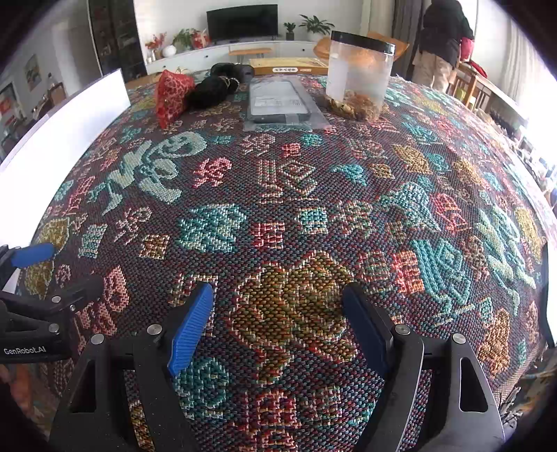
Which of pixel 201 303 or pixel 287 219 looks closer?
pixel 201 303

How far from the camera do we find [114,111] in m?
0.295

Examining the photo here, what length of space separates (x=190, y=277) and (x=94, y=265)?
0.307 ft

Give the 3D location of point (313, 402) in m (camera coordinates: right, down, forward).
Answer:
(0.019, 0.086, 0.081)

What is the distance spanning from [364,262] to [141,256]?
154mm

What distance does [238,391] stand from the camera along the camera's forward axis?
0.087 m

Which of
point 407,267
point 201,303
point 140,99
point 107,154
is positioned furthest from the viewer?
point 140,99

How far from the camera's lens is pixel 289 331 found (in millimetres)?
106

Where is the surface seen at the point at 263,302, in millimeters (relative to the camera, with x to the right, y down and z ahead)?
(-7, 41, 116)

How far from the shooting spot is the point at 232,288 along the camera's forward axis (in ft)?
0.398

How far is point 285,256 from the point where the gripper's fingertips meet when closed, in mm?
21

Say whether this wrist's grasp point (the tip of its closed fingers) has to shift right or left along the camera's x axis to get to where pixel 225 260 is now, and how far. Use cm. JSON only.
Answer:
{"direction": "left", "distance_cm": 3.3}

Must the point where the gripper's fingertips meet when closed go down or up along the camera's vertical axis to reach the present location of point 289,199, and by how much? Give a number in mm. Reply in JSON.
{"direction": "up", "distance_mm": 60}

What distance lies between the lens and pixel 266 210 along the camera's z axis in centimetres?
15.5

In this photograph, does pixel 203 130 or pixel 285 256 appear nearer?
pixel 285 256

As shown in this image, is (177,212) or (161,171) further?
(161,171)

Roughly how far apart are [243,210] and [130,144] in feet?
0.706

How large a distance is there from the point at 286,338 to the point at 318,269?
0.045 meters

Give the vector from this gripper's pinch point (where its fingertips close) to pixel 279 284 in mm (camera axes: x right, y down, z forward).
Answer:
(1, -5, -7)

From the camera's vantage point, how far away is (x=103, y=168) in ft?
0.663

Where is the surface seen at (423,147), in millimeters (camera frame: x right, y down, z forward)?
(191, -107, 215)

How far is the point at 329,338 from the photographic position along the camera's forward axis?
10.3 centimetres

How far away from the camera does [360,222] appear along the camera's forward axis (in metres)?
0.147

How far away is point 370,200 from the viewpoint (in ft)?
0.527

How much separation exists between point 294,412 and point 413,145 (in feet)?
0.952

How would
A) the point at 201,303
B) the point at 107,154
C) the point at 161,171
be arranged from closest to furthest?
the point at 201,303 < the point at 161,171 < the point at 107,154

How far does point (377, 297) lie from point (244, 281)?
81 mm
